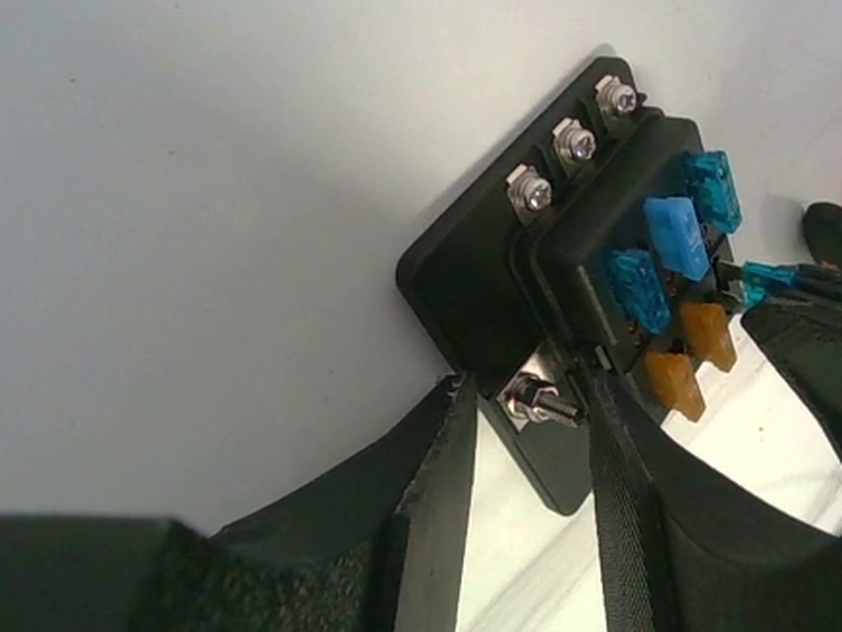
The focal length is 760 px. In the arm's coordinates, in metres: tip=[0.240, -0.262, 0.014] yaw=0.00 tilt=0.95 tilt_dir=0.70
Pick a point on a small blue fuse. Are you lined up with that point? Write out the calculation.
Small blue fuse: at (709, 176)
Where the gripper would land if lowered straight down: (494, 380)
Gap right in the image ~ 0.045 m
Gap up in the image ~ 0.036 m
Image right, in the arm's axes = (cos(yaw), sin(yaw)) = (cos(0.00), sin(0.00)) = (1.000, 0.000)
Image up, in the arm's axes = (-sin(yaw), cos(yaw)) = (0.000, 1.000)
Move = gap right * image right + gap up * image up = 0.045 * (1.000, 0.000) + 0.036 * (0.000, 1.000) = (0.045, 0.036) m
Target = tip + move = (0.240, -0.262) + (0.045, 0.036) = (0.285, -0.226) m
Distance to move = sqrt(0.045**2 + 0.036**2) = 0.058 m
Lined up (within 0.02 m)? 0.058 >= 0.02, so no
